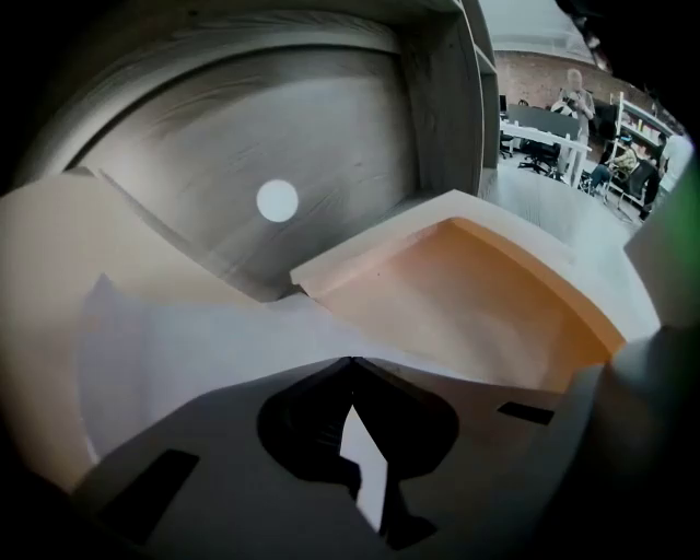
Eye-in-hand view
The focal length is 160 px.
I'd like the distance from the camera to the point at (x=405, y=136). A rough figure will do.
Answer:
22 cm
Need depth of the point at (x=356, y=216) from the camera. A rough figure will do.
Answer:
24 cm
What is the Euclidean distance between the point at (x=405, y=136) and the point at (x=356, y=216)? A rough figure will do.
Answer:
17 cm
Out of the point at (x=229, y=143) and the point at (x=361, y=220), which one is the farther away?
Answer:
the point at (x=361, y=220)
